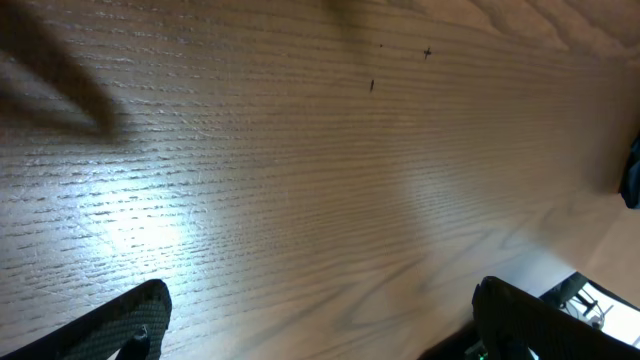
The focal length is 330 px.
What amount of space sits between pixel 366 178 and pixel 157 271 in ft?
0.390

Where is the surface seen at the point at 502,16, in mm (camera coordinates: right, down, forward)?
(106, -97, 191)

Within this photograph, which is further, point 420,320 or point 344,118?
point 420,320

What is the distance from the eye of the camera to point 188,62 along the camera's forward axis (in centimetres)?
11.3

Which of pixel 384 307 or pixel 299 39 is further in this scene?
pixel 384 307

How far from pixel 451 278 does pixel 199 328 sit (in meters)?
0.267

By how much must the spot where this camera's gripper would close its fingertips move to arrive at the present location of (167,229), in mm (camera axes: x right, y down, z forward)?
(-66, -13, 43)

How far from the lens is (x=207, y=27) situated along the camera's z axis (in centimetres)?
11.1

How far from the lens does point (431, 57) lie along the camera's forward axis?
0.175 meters

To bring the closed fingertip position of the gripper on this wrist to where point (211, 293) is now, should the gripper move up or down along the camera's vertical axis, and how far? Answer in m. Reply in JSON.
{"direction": "down", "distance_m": 0.025}

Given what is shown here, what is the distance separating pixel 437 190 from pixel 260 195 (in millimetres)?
145

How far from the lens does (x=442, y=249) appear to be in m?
0.299

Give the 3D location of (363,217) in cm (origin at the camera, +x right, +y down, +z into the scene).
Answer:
(2.6, 2.4, 20.9)

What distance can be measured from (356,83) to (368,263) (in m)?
0.138

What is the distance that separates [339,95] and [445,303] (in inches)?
12.43

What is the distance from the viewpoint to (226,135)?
0.133 metres

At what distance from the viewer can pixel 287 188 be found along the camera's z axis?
0.164 metres

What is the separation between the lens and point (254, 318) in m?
0.199

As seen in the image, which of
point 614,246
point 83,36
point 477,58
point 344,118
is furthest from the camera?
point 614,246

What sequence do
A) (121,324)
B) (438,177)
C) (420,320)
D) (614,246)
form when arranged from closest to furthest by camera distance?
(121,324) < (438,177) < (420,320) < (614,246)

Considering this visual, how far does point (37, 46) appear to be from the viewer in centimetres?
9.0

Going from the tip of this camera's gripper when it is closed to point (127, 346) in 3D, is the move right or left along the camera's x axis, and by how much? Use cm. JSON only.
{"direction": "left", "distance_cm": 4.8}

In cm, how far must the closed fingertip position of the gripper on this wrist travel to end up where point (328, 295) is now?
14.4

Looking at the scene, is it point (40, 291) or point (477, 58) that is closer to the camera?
point (40, 291)

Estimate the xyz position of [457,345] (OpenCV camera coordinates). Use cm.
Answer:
(19.5, 23.9, 46.8)

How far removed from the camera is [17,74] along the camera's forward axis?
0.298ft

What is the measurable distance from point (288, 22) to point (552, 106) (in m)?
0.268
